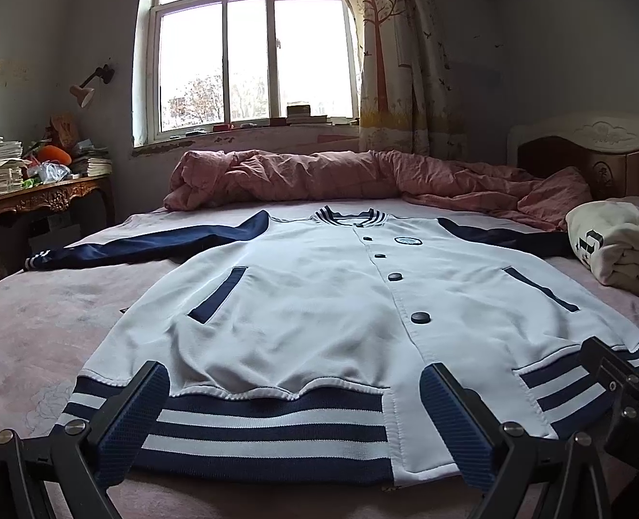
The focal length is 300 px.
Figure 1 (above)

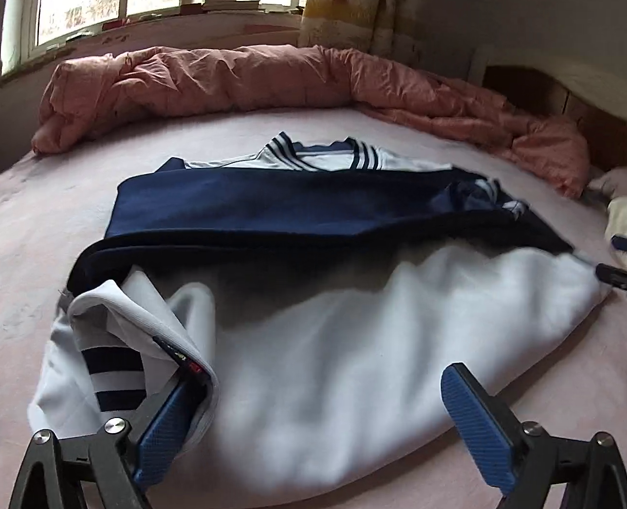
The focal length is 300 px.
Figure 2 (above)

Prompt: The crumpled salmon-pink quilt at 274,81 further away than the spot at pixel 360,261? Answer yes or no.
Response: Yes

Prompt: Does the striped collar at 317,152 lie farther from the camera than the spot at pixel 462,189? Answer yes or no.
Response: Yes

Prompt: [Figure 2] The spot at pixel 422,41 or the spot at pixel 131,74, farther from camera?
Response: spot at pixel 422,41

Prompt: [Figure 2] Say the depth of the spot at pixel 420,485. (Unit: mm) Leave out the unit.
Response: 110

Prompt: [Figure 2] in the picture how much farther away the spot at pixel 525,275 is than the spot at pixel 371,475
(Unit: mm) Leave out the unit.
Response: 121

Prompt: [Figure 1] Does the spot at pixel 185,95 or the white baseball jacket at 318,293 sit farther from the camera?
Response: spot at pixel 185,95

